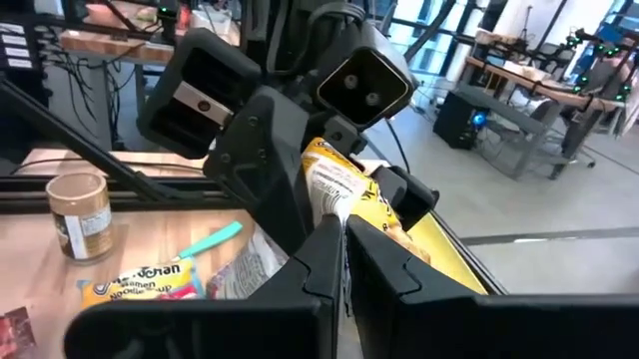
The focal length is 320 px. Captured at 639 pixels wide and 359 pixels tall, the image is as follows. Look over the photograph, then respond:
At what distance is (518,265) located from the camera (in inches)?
79.71

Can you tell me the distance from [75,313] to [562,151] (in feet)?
12.95

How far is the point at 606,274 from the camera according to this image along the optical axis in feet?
7.00

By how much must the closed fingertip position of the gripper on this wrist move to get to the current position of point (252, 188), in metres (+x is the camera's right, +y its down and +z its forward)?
(-0.043, -0.013, 0.049)

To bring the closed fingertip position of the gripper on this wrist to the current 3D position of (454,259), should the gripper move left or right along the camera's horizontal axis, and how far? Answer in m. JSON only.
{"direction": "right", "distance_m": 0.199}

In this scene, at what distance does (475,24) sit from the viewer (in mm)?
3939

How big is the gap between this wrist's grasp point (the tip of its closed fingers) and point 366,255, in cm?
3.2

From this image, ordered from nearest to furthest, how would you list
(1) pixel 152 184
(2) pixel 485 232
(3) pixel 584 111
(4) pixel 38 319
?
(4) pixel 38 319, (1) pixel 152 184, (2) pixel 485 232, (3) pixel 584 111

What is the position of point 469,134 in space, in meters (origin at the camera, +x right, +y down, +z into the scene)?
(1.530, -0.445, 3.285)

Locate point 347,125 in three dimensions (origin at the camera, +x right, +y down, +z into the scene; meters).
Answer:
(0.019, -0.034, 0.210)

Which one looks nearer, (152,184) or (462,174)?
(152,184)

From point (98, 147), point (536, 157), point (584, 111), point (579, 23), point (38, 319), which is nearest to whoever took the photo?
point (38, 319)

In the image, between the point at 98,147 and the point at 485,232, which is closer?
the point at 98,147

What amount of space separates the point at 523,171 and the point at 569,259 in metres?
1.16

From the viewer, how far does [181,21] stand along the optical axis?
53.48 inches

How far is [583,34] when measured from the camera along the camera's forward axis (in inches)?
123.49

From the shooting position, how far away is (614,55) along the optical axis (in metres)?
2.85

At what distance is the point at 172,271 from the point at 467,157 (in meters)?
3.43

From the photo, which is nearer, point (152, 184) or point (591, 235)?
point (152, 184)

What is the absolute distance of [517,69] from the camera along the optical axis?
3125 mm

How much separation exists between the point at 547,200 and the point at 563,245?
2.198 feet

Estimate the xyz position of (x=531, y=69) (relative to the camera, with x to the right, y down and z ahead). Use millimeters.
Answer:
(2095, -1069, 3171)

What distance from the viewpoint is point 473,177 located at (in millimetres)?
2950

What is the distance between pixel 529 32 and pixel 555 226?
2424mm

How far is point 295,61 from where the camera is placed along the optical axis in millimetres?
240

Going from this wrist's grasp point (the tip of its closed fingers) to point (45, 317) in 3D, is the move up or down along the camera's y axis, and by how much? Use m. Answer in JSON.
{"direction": "down", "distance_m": 0.135}

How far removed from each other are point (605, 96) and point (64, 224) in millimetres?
3818
